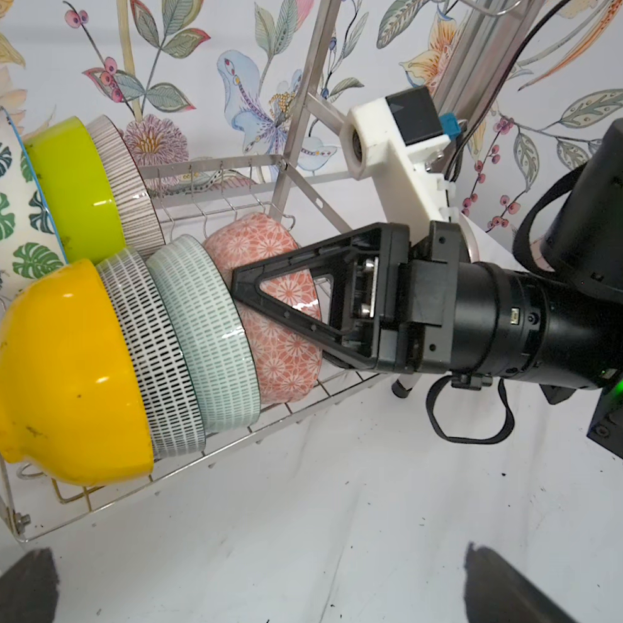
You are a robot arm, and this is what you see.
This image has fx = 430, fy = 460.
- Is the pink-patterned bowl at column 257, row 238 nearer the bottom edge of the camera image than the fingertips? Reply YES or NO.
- NO
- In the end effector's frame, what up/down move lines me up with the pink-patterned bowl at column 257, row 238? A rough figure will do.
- 3 centimeters up
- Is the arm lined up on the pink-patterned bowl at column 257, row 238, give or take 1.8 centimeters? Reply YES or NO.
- NO
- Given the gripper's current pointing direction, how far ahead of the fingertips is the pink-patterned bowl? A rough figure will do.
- 16 centimeters
